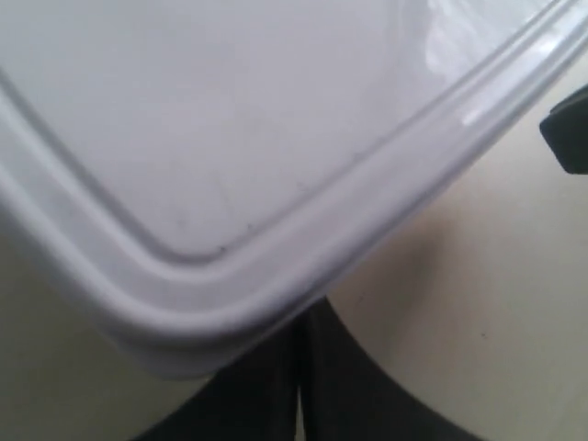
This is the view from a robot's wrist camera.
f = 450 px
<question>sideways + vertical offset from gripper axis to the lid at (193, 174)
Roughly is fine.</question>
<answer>left by 21 millimetres / up by 46 millimetres</answer>
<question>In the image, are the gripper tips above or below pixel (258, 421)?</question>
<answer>above</answer>
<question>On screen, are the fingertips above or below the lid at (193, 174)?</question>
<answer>below</answer>
